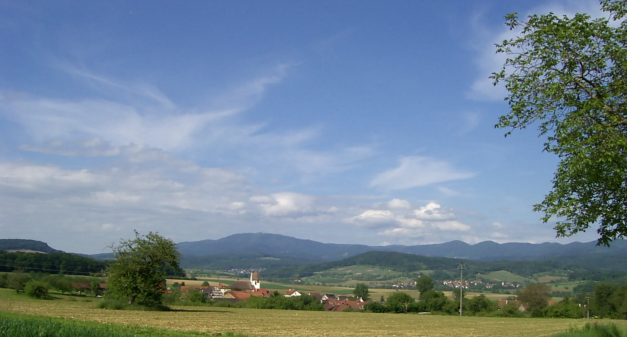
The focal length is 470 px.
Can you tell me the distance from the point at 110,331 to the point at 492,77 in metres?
13.5

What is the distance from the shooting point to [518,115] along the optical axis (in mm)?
14900

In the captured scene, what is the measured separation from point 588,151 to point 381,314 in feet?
224

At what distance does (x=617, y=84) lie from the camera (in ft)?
42.9

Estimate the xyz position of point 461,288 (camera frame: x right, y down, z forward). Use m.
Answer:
(23.34, 18.84, 74.11)

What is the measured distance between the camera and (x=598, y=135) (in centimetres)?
1291

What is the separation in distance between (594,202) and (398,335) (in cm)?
1714

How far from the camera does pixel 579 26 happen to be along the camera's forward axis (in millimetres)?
13703

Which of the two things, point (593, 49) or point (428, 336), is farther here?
point (428, 336)

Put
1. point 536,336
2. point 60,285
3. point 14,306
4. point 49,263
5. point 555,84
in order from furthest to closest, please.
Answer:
point 49,263 → point 60,285 → point 14,306 → point 536,336 → point 555,84

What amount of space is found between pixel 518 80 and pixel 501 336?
20.3 metres

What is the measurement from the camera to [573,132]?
13.7 meters

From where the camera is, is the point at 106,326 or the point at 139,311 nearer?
the point at 106,326

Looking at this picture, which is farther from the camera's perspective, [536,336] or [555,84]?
[536,336]

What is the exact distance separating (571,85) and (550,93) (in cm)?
115

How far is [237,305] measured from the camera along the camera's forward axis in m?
79.6

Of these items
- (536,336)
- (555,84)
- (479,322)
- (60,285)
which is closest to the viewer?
(555,84)

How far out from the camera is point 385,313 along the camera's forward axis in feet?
258

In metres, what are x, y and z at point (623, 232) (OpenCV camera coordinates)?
(9.69, 1.99, 14.71)

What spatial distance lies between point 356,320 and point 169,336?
103ft

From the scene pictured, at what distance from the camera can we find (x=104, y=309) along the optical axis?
37080 millimetres

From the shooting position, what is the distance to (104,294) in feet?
138

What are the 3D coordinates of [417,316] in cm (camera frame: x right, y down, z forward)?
(1509, 2144, 6837)
